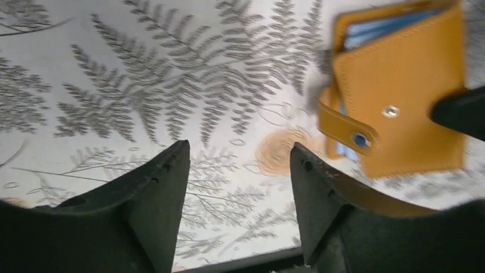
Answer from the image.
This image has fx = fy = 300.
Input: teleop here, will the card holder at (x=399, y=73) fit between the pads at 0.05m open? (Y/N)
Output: N
